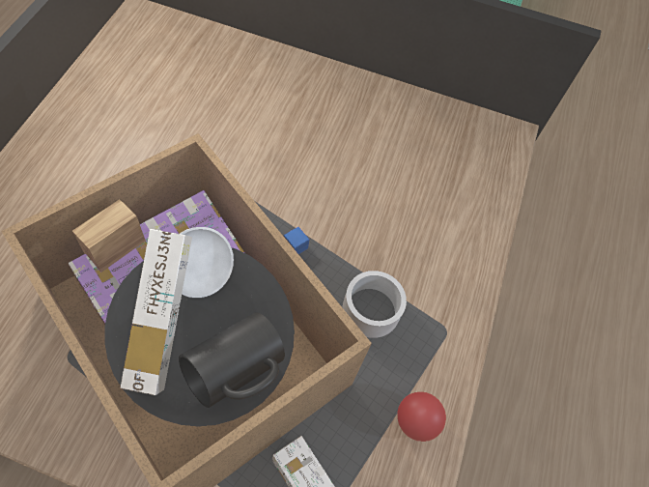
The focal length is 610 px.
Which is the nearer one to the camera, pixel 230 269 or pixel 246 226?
pixel 230 269

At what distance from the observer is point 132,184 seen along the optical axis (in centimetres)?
86.0

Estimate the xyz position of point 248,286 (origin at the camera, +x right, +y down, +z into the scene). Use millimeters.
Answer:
(-106, 60, 841)

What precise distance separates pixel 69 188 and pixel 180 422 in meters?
0.491

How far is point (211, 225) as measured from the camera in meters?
0.909

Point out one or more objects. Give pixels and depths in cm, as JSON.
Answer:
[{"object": "bowl", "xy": [207, 262], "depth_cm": 83.2}, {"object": "block", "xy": [297, 240], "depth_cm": 97.6}, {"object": "box", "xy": [155, 312], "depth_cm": 71.5}, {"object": "ball", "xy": [421, 416], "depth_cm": 82.1}]

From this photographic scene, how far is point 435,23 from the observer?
1.089 meters

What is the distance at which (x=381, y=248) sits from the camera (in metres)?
1.022

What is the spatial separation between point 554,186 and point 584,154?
0.190 metres

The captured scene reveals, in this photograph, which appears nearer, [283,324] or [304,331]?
[283,324]

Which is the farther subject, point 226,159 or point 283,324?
point 226,159

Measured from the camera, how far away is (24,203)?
0.994 m

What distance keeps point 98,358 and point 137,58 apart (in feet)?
2.022

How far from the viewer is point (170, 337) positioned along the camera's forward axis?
2.405ft

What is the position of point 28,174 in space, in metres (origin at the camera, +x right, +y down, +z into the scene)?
(-0.509, -0.119, 1.023)

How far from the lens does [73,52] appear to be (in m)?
1.150

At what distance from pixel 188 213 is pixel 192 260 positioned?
0.110m

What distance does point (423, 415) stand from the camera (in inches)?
32.32
